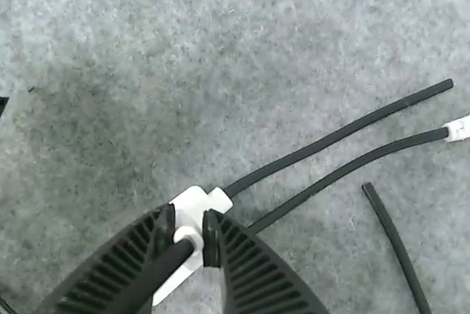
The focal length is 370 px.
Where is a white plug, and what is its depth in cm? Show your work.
Location: (458, 127)
Endpoints: (456, 119), (458, 140)
Apparent size = sqrt((458 - 456)^2 + (140 - 119)^2) = 21 px
Actual size ≈ 1.1 cm
Depth = focal length * actual size / apparent size = 370 * 1.1 / 21 = 19.4 cm
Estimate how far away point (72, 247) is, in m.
0.174
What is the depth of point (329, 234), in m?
0.184
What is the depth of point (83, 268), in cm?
9.3
